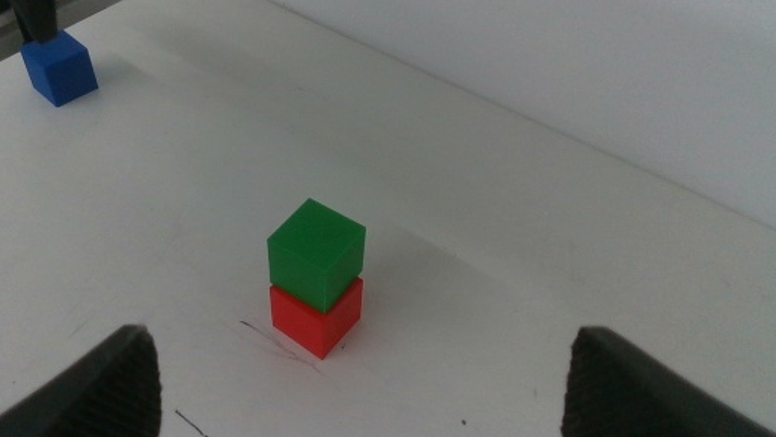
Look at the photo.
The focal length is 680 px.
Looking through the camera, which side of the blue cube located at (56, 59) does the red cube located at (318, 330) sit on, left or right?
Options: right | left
right
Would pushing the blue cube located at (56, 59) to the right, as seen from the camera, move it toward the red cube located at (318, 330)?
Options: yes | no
yes
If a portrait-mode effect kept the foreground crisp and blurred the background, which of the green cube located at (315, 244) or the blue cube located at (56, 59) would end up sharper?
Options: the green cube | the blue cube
the green cube
